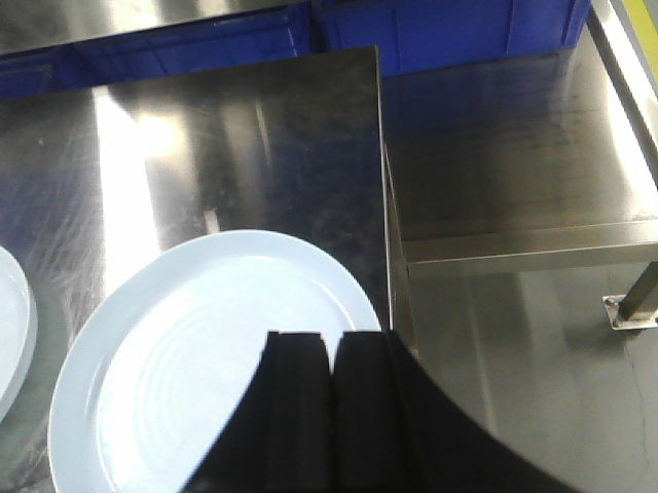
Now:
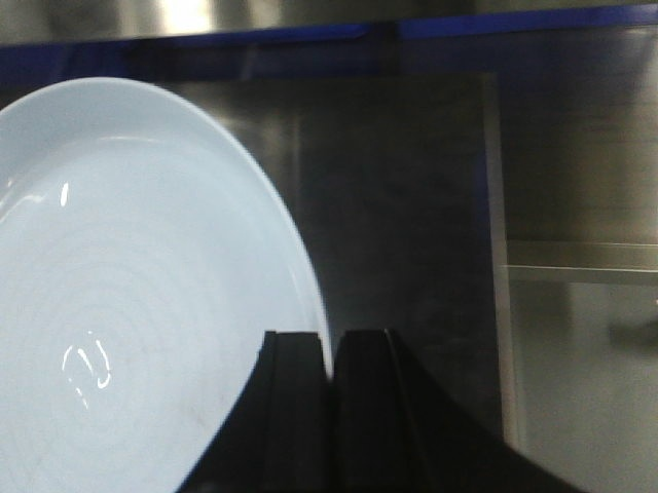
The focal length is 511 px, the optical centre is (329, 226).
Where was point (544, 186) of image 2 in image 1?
[478, 193]
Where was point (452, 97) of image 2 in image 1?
[347, 66]
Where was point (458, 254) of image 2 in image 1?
[350, 174]
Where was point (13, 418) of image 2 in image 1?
out of view
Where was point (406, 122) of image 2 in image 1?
[310, 87]
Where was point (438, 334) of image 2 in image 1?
[333, 232]
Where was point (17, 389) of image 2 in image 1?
out of view
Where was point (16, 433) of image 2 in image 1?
out of view
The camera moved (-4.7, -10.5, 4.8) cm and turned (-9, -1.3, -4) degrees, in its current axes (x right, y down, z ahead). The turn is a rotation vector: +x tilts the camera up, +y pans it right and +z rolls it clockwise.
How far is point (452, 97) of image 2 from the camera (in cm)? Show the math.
In image 1: (347, 66)
Lens distortion: small
Without the rotation = (347, 66) rotated by (9, 1.3, 4) degrees = (375, -26)
Shift in y = -26 - 97 = -123 px
Pixels from centre = -26 - 226 = -252 px
Depth = (focal length * move down - pixels from centre * move ahead) / shift = (511 * (-10.5) - (-252) * 4.8) / (-123) = (-5365.5 - (-1209.6)) / (-123) = -4155.9 / (-123) = 33.8 cm
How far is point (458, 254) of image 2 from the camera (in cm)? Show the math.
In image 1: (350, 174)
Lens distortion: small
Without the rotation = (350, 174) rotated by (9, 1.3, 4) degrees = (369, 93)
Shift in y = 93 - 254 = -161 px
Pixels from centre = 93 - 226 = -133 px
Depth = (focal length * move down - pixels from centre * move ahead) / shift = (511 * (-10.5) - (-133) * 4.8) / (-161) = (-5365.5 - (-638.4)) / (-161) = -4727.1 / (-161) = 29.4 cm
